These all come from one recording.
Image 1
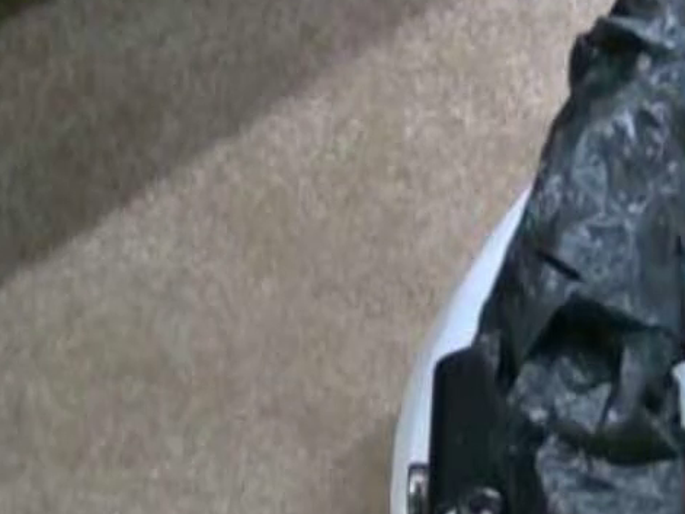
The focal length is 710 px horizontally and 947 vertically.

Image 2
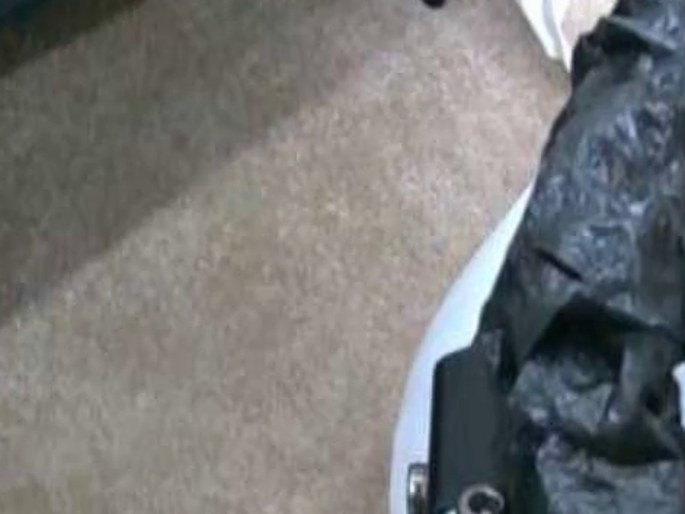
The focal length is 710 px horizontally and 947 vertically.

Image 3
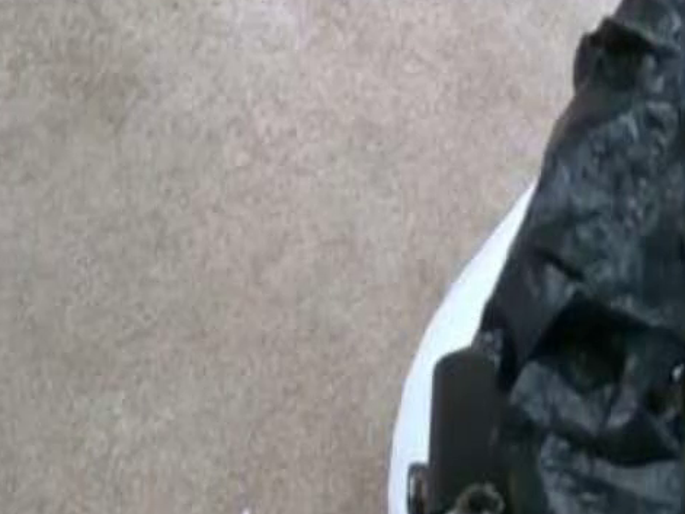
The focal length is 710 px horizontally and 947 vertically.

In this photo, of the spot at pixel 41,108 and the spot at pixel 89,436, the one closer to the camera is the spot at pixel 89,436.
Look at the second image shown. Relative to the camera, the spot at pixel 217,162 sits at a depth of 55.9 centimetres.
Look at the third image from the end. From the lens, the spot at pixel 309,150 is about 50.1 centimetres away.
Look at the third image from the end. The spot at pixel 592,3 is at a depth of 57.1 centimetres.
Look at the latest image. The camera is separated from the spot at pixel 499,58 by 65.7 centimetres.
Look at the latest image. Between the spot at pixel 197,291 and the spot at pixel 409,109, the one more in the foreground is the spot at pixel 197,291.
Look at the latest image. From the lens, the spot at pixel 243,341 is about 48.9 centimetres away.
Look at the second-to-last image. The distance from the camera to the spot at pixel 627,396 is 9.0 centimetres.
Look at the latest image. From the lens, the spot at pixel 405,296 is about 52.9 centimetres away.
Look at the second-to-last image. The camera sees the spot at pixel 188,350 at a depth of 49.8 centimetres.
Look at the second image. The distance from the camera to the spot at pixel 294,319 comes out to 51.7 centimetres.
